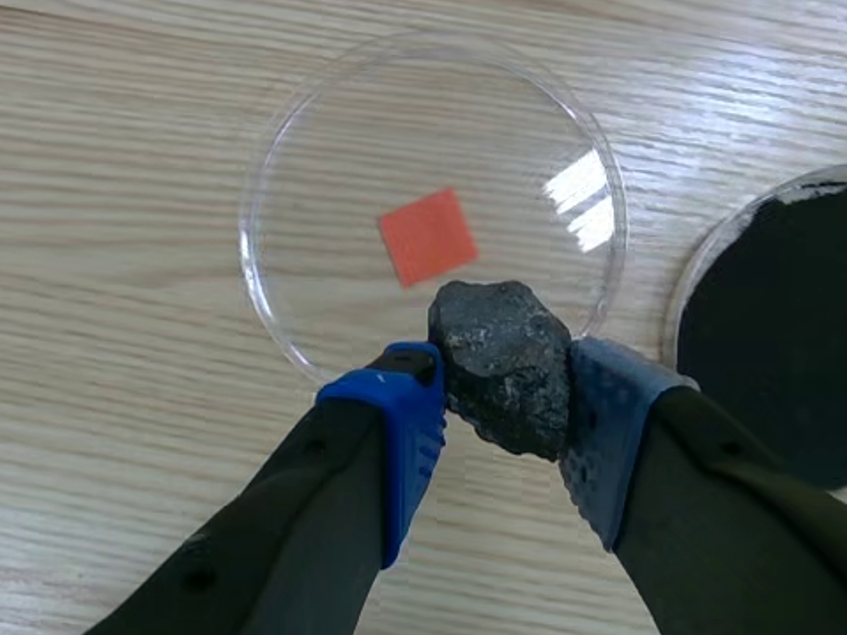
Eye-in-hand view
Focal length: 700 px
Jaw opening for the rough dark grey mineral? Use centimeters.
2.4
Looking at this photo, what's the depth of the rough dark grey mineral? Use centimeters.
14.1
